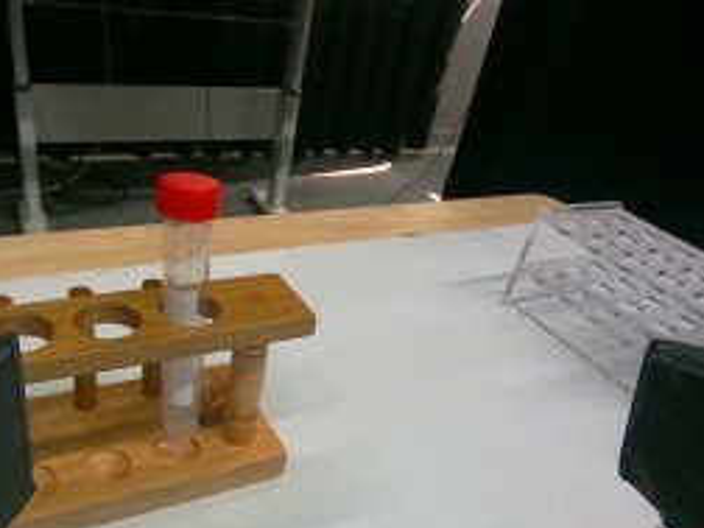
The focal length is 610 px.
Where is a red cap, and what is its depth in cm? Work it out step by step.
Position in the image: (188, 188)
Edge pixels: (157, 198), (219, 198)
Size in pixels = 219 - 157 = 62 px
True size ≈ 2.0 cm
Distance from the camera = focal length × true size / size in pixels = 610 × 2.0 / 62 = 19.7 cm
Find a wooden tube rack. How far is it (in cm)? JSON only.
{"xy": [104, 479], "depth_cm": 24.3}
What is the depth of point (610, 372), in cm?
37.6
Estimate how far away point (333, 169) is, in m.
2.404
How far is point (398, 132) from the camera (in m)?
2.572
